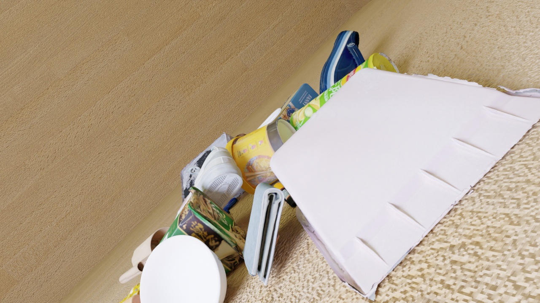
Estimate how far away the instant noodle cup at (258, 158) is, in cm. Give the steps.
Endpoints: (232, 158), (295, 130)
True span: about 12.8 cm
Span in pixels = sqrt((295 - 232)^2 + (158 - 130)^2) = 69 px
Focal length: about 390 px
Depth = focal length * true span / span in pixels = 390 * 12.8 / 69 = 72.3 cm
